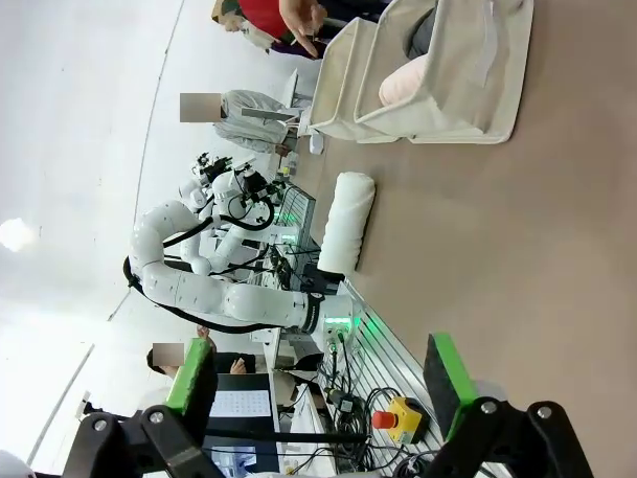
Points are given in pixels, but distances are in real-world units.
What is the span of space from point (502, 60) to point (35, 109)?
5.555 metres

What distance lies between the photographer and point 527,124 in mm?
378

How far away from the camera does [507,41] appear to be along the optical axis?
384 millimetres

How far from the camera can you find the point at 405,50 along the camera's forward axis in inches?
23.02

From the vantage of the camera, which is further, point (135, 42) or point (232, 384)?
point (135, 42)

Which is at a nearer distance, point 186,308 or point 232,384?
point 186,308

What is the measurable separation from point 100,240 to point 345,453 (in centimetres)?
499.3

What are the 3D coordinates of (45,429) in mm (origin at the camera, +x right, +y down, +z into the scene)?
(-2383, 1626, 2400)

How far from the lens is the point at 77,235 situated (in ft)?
15.236

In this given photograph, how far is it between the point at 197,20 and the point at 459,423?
206.81 inches

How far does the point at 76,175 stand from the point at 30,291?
71.61 inches

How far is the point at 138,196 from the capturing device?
4.815 metres

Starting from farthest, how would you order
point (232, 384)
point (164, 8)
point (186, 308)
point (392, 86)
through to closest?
point (164, 8)
point (232, 384)
point (186, 308)
point (392, 86)

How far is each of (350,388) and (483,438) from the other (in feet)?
3.454

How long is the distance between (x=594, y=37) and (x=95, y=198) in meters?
5.473

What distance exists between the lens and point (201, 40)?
4.321 meters

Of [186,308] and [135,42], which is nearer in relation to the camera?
[186,308]

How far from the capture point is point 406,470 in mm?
666

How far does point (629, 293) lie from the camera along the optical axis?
23.1cm

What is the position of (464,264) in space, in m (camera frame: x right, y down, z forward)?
(0.186, 0.031, 0.462)

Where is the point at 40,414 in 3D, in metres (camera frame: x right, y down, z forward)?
(-2.524, 1.559, 2.519)

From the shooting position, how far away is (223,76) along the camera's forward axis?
15.120 feet

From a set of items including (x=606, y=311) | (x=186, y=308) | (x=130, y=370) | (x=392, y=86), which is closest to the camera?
(x=606, y=311)
